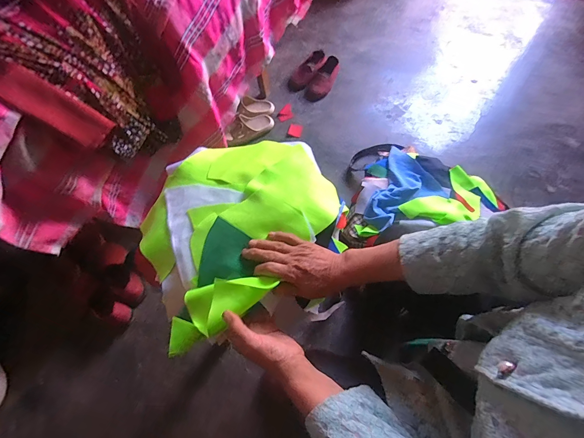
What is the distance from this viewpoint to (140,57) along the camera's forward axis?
631 millimetres

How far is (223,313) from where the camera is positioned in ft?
1.311

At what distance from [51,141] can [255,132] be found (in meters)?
0.736

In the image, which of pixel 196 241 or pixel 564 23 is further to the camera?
pixel 564 23

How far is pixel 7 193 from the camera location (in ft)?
1.687

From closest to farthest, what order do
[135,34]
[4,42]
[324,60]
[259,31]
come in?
[4,42]
[135,34]
[259,31]
[324,60]

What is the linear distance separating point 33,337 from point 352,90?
1445 mm

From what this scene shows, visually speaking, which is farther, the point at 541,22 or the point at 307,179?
the point at 541,22

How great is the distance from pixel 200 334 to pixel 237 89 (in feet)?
2.287

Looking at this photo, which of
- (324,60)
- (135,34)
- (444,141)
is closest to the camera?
(135,34)

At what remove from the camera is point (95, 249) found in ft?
3.050

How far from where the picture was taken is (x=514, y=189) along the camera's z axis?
1.062 metres

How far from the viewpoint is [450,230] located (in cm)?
40.0

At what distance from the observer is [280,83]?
1397 millimetres

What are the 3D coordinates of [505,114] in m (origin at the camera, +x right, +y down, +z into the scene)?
(0.866, -0.425, 1.222)

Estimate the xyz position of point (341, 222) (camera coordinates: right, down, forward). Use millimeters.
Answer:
(91, 6, 557)

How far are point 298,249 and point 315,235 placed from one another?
0.053 meters

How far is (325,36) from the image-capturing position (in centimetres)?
154.8

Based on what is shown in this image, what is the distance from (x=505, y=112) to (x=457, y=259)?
117.9cm

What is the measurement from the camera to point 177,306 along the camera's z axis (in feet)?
1.491

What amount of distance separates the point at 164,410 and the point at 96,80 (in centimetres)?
78.2

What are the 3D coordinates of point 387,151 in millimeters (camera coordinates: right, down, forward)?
(361, -254, 1137)

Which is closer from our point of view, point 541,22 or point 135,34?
point 135,34
